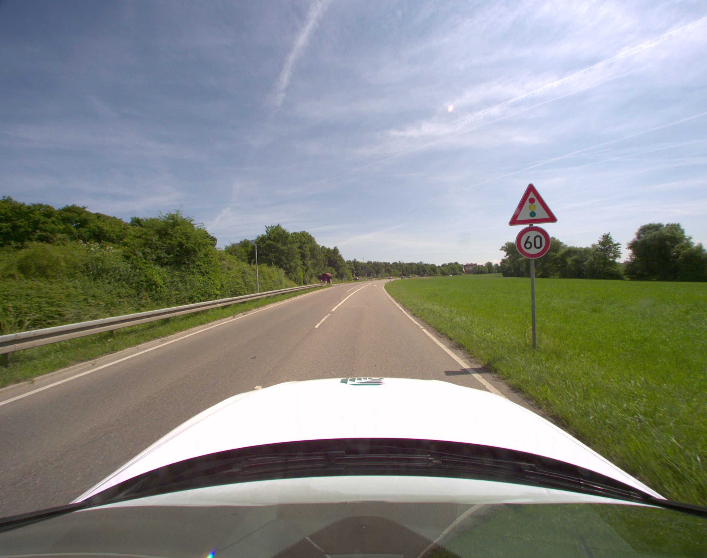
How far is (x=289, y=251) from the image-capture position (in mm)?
43501

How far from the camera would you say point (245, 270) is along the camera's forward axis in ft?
80.2

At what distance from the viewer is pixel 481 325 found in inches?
289

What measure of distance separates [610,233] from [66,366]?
11189 centimetres

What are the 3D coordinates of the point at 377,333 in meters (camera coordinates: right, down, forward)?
(0.51, 1.51, 7.14)

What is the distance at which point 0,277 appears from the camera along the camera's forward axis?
871 cm

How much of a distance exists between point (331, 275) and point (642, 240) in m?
73.9

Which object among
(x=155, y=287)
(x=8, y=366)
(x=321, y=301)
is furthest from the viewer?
(x=321, y=301)

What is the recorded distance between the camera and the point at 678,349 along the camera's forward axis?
4518 mm

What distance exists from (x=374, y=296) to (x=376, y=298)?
7.77 feet

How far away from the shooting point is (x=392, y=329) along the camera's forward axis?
777 cm

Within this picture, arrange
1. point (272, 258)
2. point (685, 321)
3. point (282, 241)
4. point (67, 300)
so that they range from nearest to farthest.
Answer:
point (685, 321) < point (67, 300) < point (272, 258) < point (282, 241)

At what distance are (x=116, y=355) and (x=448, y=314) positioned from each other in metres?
9.28

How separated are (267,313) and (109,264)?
7203 mm

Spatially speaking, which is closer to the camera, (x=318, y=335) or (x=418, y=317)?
(x=318, y=335)

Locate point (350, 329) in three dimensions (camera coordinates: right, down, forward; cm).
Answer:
(-24, 154, 787)

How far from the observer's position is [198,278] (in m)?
17.4

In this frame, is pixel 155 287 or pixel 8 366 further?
pixel 155 287

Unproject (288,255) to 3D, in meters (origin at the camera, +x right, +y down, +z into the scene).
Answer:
(-10.83, -3.37, 41.08)

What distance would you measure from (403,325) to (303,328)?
3.15 metres

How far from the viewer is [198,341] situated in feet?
22.6

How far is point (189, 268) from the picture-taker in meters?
16.4

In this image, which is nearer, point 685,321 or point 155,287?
point 685,321
